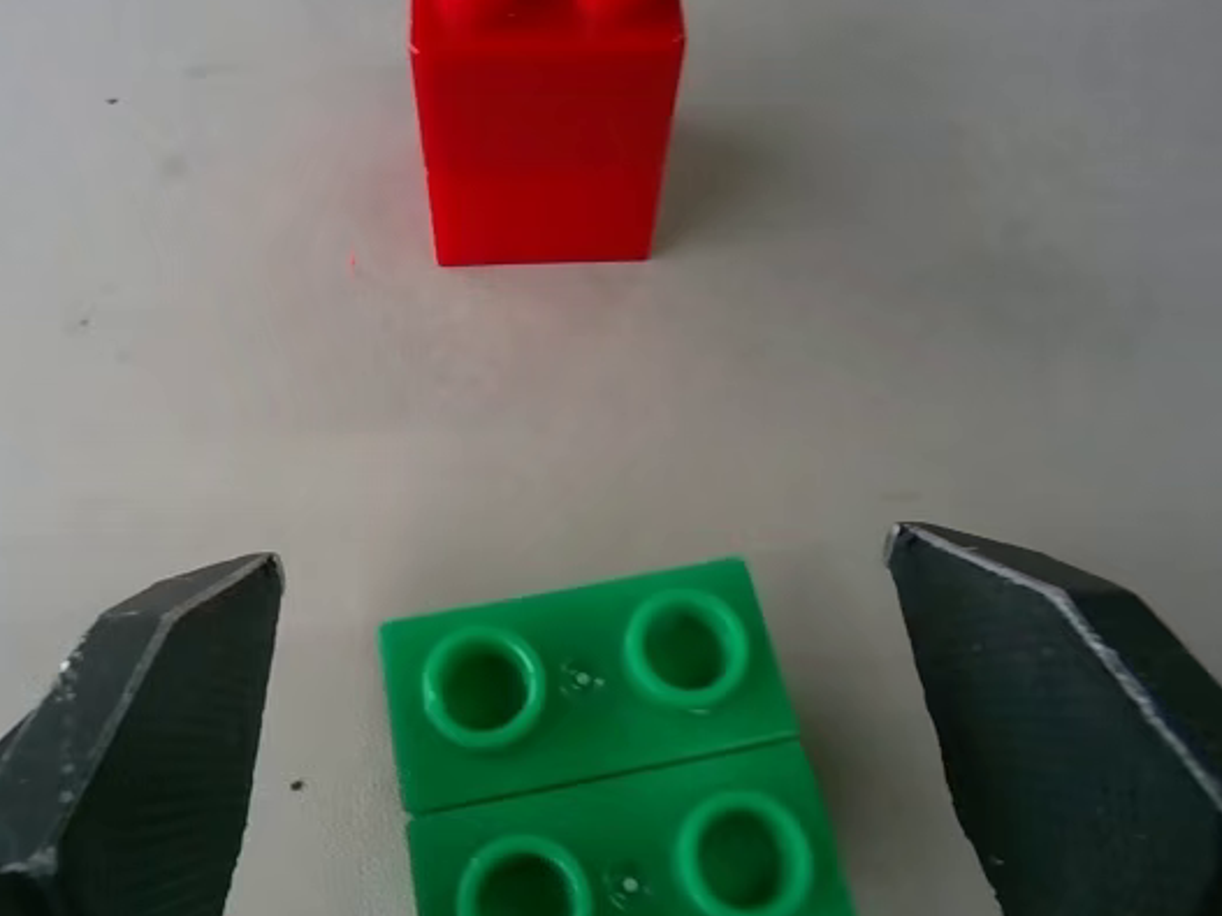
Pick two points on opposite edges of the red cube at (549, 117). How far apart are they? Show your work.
Actual size ≈ 3.1 cm
Opposite edges: (418, 117), (673, 117)
Size in the image = 673 - 418 = 255 px
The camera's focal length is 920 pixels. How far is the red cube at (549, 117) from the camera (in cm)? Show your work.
Depth = focal length × actual size / size in the image = 920 × 3.1 / 255 = 11.2 cm
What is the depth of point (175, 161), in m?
0.141
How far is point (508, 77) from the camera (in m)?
0.103
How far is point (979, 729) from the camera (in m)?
0.082
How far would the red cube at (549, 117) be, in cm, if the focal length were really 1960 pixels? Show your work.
Depth = focal length × actual size / size in the image = 1960 × 3.1 / 255 = 23.8 cm
